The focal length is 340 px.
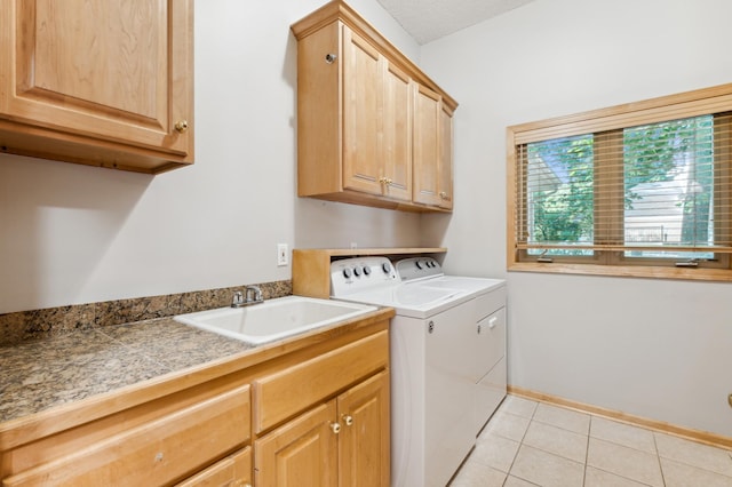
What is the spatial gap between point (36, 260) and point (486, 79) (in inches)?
112

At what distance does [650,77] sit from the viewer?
82.5 inches

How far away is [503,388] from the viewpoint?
244 centimetres

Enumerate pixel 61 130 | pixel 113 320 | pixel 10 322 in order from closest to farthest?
pixel 61 130, pixel 10 322, pixel 113 320

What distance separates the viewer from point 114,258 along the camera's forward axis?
3.98ft

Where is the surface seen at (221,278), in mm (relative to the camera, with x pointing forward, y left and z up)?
(1523, 641, -155)

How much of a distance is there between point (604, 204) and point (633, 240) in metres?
0.28

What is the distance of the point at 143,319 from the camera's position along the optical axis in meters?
1.27

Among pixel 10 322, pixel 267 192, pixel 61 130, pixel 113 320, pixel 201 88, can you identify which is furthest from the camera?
pixel 267 192

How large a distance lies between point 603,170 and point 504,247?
2.59ft

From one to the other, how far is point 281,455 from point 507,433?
5.23 feet

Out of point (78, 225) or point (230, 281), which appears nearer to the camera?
point (78, 225)

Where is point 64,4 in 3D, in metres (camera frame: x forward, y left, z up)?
(0.83, 0.73, 0.58)

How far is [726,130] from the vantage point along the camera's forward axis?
193cm

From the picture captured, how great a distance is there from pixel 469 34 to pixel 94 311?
301 cm

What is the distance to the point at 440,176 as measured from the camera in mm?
2514

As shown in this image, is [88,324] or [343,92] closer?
[88,324]

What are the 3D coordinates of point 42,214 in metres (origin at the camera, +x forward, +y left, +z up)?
(1.08, 1.01, 0.09)

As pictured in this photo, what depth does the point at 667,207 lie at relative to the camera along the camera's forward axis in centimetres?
206

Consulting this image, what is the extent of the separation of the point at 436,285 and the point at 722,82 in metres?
1.96

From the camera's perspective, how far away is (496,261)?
2.60 meters

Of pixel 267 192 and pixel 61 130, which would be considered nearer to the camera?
pixel 61 130

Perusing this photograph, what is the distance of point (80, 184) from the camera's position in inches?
45.1
